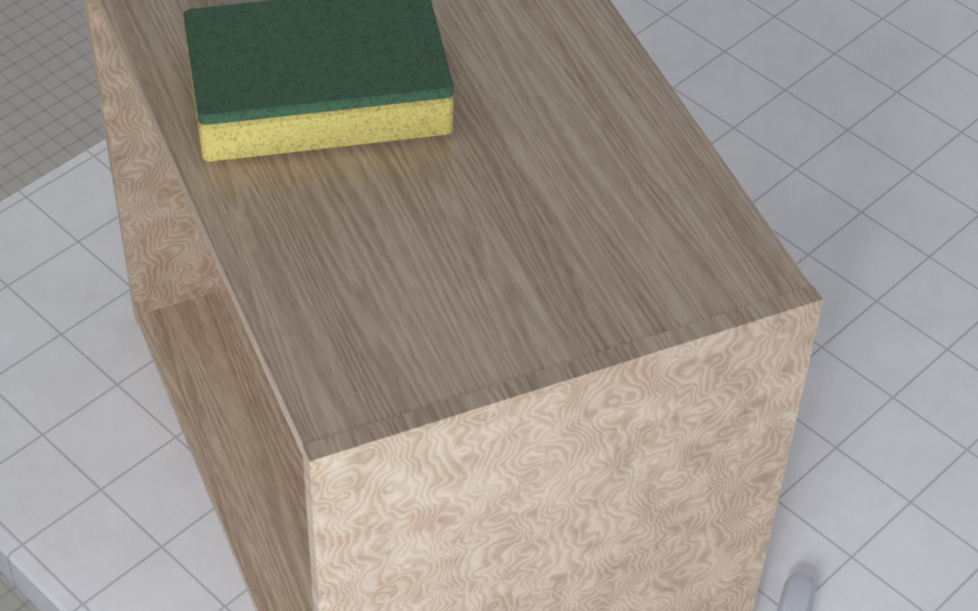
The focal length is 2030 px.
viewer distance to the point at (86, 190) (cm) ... 126.9
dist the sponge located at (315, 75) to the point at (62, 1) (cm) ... 171.0
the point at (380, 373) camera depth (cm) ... 82.3
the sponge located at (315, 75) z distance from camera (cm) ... 89.7
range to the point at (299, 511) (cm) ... 110.1
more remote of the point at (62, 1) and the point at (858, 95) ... point at (62, 1)
